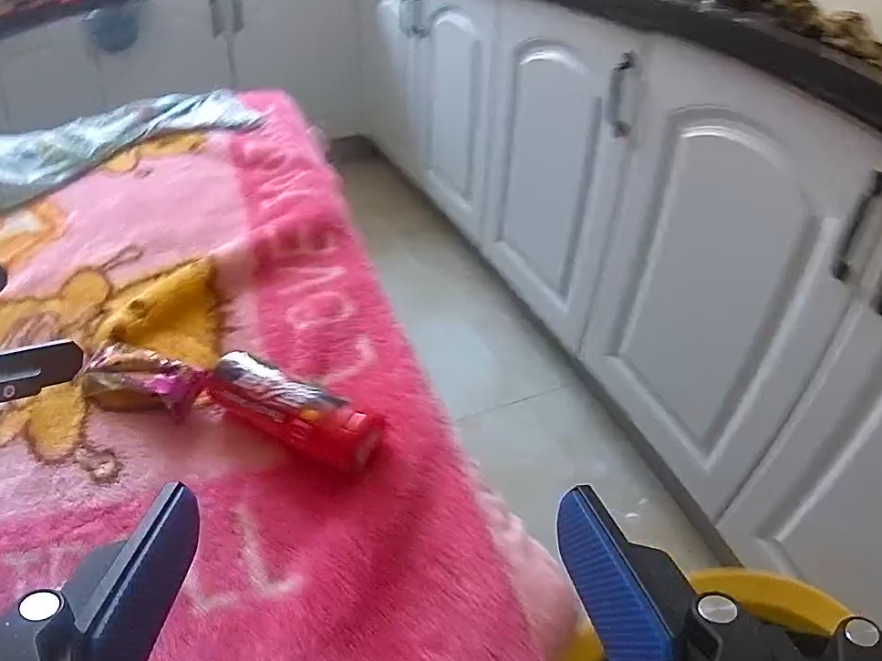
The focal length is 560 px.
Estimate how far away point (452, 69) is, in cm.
114.1
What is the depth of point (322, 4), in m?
1.493
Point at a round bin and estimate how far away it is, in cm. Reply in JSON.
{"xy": [791, 604], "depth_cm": 22.7}
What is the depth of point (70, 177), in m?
0.533
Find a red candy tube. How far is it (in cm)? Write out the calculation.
Location: (315, 423)
Edge pixels: (278, 440), (305, 382)
Size in the image = √((305 − 278)² + (440 − 382)²) = 64 px
True size ≈ 3.0 cm
Depth = focal length × true size / size in the image = 560 × 3.0 / 64 = 26.2 cm
